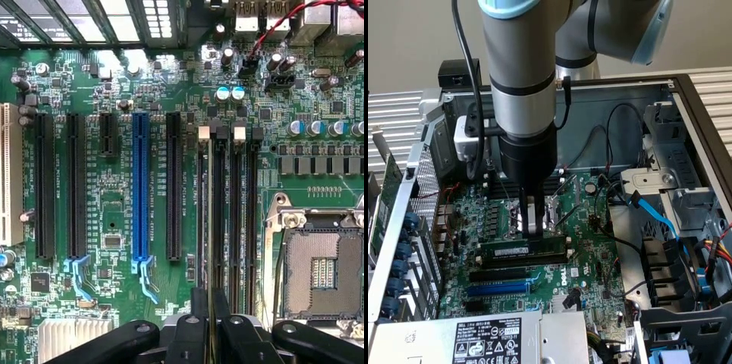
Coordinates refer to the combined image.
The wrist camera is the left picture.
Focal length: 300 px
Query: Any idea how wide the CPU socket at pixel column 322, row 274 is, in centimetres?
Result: 5.0 cm
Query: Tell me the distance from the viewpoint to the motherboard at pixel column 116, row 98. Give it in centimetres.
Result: 19.0 cm
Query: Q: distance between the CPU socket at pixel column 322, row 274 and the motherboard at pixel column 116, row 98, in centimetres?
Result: 17.3 cm
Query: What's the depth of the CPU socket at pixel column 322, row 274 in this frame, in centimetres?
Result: 18.9 cm
